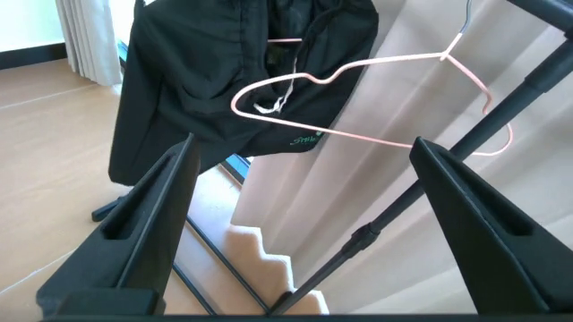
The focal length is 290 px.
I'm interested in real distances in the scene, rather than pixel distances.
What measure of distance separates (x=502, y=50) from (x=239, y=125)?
472mm

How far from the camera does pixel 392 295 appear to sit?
87.4cm

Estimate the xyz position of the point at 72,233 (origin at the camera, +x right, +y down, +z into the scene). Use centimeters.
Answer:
(-82.0, 27.8, 110.3)

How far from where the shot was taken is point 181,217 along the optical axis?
0.131 meters

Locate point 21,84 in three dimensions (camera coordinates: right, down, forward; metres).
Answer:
(-1.352, -0.396, 1.456)

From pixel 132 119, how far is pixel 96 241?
0.436 m

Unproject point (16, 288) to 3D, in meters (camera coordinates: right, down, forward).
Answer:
(-0.889, 0.418, 0.943)

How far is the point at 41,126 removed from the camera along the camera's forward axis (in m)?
1.346

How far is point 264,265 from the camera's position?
1270 mm

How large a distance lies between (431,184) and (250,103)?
38.7 cm

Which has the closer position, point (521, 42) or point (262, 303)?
point (521, 42)

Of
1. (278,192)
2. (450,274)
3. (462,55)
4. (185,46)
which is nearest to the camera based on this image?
(185,46)

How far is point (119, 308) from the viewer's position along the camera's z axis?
0.073 m

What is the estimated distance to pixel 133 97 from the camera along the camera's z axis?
44.3 cm

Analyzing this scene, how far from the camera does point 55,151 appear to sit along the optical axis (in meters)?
1.292

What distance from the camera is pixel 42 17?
60.26 inches

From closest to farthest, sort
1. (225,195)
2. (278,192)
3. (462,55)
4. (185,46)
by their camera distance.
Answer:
(185,46), (462,55), (278,192), (225,195)

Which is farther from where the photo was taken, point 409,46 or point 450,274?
point 450,274

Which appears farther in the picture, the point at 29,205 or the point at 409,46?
the point at 29,205

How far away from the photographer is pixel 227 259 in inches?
48.37

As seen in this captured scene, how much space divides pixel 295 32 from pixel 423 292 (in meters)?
0.769

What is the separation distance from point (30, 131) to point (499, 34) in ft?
5.728

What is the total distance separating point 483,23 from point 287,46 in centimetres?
34.0
